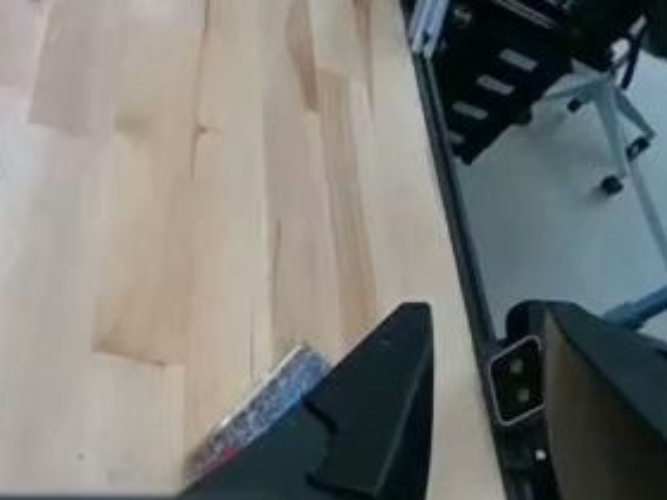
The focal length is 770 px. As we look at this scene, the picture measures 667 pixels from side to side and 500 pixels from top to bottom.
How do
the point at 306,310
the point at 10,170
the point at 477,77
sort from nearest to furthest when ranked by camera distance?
the point at 10,170, the point at 306,310, the point at 477,77

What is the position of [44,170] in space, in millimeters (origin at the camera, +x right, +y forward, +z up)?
(-142, 400, 41)

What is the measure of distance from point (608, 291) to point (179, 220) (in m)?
1.906

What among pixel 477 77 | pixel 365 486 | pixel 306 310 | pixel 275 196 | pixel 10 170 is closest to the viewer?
pixel 365 486

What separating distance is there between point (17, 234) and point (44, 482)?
4.53 inches

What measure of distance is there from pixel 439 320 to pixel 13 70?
28.0cm

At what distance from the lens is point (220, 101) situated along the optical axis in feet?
1.612

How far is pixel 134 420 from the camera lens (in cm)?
35.5

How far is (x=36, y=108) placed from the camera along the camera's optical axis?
41.7 cm

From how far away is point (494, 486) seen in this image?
43.4 cm

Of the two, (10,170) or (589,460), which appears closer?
(589,460)

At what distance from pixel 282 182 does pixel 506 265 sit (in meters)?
1.542

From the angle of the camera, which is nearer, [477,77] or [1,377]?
[1,377]

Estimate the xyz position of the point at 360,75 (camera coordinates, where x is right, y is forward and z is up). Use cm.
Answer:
(2.2, 58.6, 13.5)

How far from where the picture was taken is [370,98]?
0.574 meters

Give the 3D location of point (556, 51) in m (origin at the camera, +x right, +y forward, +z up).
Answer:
(0.237, 0.789, 0.212)

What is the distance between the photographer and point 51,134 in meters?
0.413

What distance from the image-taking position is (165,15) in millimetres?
508

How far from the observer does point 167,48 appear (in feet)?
1.616

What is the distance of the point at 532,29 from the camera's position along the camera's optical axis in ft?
2.519

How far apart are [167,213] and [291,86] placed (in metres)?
0.157

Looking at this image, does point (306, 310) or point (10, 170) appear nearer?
point (10, 170)

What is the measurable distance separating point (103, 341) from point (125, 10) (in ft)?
0.748
